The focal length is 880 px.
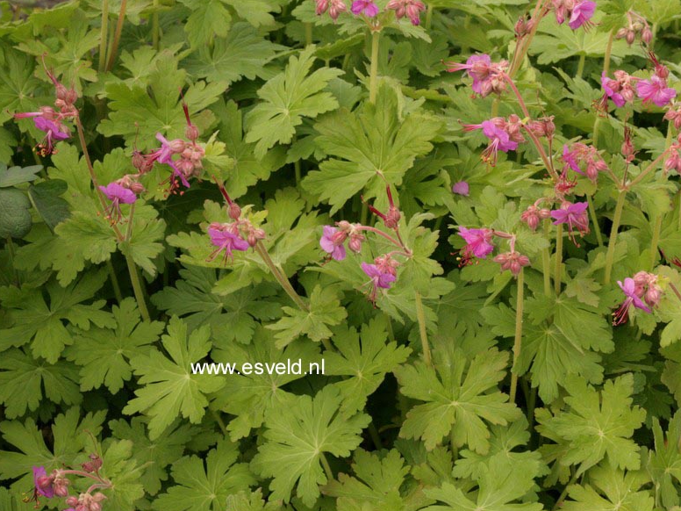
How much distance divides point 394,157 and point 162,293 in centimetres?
79

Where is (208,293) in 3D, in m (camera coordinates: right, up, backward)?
(-0.39, -0.11, -2.62)

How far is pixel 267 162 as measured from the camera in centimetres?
268

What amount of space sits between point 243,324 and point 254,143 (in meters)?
0.59

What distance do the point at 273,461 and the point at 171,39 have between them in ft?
4.91

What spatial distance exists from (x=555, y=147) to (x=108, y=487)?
1562mm

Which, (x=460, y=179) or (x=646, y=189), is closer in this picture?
(x=646, y=189)

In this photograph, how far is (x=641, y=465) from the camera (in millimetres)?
2267

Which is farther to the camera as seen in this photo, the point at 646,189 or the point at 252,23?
the point at 252,23

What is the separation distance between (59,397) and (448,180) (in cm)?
131

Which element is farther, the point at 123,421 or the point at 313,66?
the point at 313,66

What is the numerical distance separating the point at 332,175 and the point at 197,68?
2.09ft

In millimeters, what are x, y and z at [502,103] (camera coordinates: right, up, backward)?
(518, 487, -2825)

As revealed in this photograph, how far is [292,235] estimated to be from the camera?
2.25 metres

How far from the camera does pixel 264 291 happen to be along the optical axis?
2.57 meters

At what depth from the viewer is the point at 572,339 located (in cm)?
232

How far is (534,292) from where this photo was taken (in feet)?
7.84

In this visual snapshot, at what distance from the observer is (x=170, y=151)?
1982 millimetres

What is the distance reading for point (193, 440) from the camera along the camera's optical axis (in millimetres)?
2508

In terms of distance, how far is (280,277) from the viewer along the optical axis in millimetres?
2190

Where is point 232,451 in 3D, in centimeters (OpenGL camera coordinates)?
(-30, -54, -242)
